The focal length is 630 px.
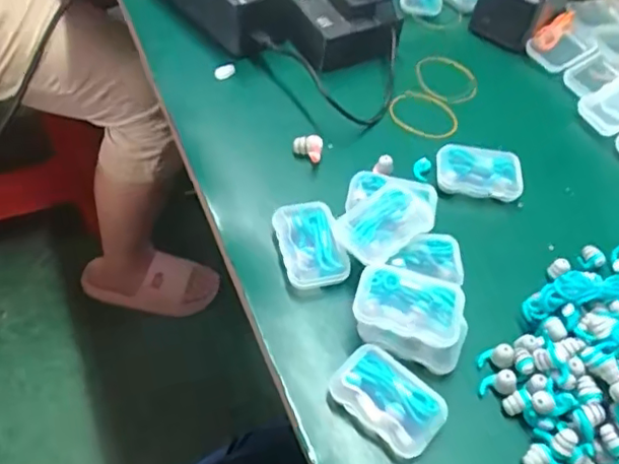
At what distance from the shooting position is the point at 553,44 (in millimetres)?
513

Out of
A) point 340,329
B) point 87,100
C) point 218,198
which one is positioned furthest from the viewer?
point 87,100

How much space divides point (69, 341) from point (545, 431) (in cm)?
94.8

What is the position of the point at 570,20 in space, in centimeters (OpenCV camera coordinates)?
(21.7, -17.5, 52.1)

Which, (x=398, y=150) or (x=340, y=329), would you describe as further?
(x=398, y=150)

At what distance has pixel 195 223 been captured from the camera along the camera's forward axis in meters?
1.00

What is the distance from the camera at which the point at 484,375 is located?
33.5 cm

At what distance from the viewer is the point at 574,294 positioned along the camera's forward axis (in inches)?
13.40

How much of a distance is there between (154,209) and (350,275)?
27.02 inches

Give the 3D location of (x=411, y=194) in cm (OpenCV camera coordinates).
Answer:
(6.1, -2.2, 37.4)

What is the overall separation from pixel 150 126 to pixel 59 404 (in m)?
0.51

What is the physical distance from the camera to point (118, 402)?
3.462 ft

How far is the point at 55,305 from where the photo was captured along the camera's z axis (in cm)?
113.0

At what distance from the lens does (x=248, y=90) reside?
45.2cm

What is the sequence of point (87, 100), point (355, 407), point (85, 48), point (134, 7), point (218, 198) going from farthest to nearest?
point (87, 100), point (85, 48), point (134, 7), point (218, 198), point (355, 407)

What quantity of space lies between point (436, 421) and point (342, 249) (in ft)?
0.35

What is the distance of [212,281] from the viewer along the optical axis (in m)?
1.12

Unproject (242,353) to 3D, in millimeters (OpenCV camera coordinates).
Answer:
(-118, 213, 1096)

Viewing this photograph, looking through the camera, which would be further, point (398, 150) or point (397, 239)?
point (398, 150)

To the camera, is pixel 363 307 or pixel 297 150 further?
pixel 297 150

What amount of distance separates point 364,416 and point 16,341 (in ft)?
3.10

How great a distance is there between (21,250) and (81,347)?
0.822 feet

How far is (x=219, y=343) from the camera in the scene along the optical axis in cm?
110.3
